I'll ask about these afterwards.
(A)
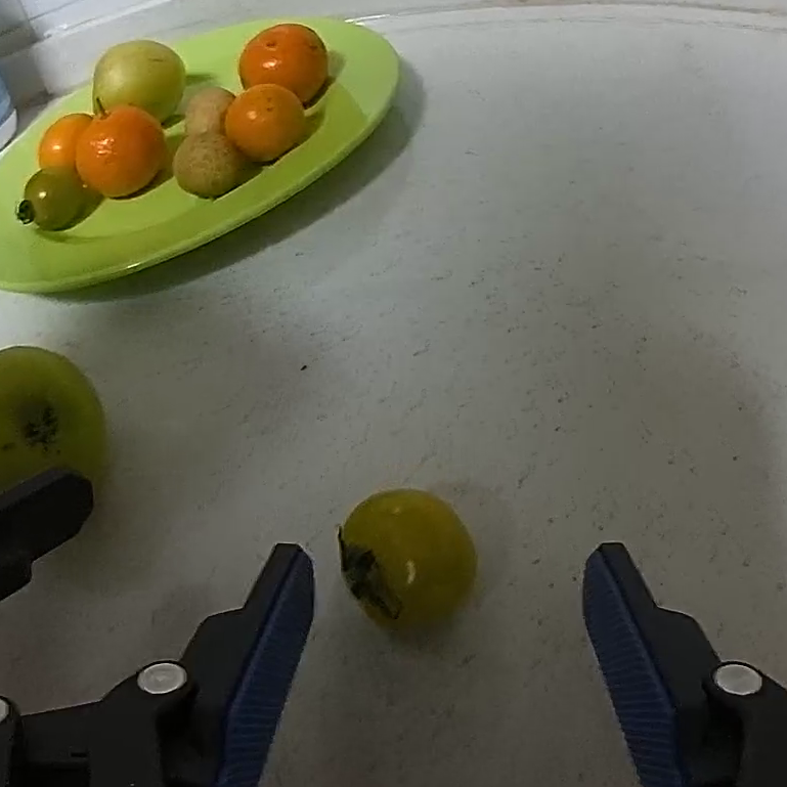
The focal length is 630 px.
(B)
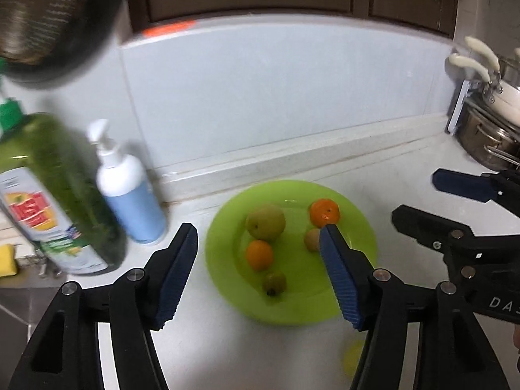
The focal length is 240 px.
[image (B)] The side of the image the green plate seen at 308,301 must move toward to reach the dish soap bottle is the left.
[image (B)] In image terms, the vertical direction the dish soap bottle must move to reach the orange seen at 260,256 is down.
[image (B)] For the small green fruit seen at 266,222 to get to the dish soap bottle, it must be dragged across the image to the left.
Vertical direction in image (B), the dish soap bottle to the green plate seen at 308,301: down.
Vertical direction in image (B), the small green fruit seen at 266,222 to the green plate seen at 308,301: down.
